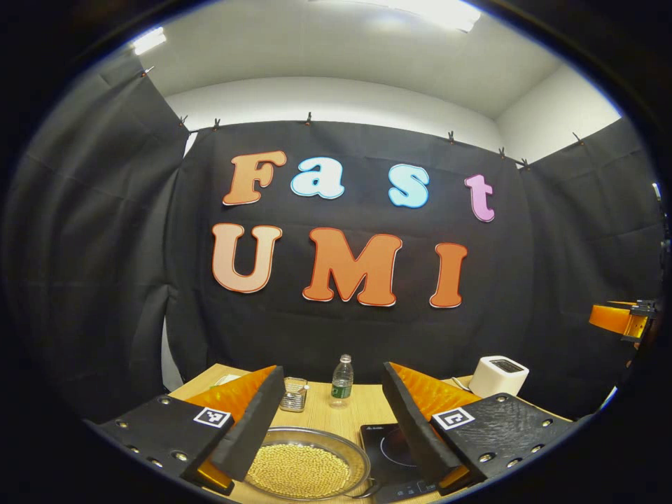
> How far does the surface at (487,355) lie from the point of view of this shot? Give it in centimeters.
70.2
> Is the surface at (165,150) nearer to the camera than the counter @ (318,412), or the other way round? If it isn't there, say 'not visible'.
counter @ (318,412)
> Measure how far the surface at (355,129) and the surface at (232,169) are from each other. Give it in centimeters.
57.9
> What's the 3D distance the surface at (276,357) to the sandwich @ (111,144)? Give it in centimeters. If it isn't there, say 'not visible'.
not visible
